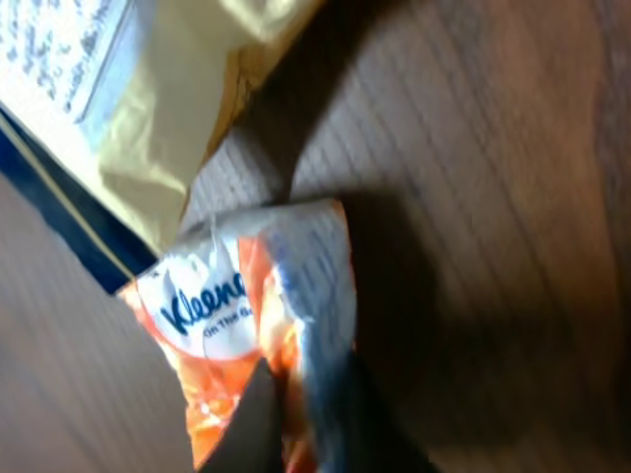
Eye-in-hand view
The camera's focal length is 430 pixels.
Depth comparison between the surface at column 402, row 188 and the surface at column 65, row 334: which is farther? -> surface at column 65, row 334
Depth comparison between the pack @ column 226, row 322 and the surface at column 370, row 430: which is farther? -> pack @ column 226, row 322
the depth at the surface at column 13, row 134? Answer in centimetres. Number only. -> 7.8
Taking 5 cm as the threshold, is the surface at column 405, row 36 beyond it from the camera? -> yes
I'd like the distance from the camera to the surface at column 255, row 216. Answer in centimetres. Number only. -> 8.8
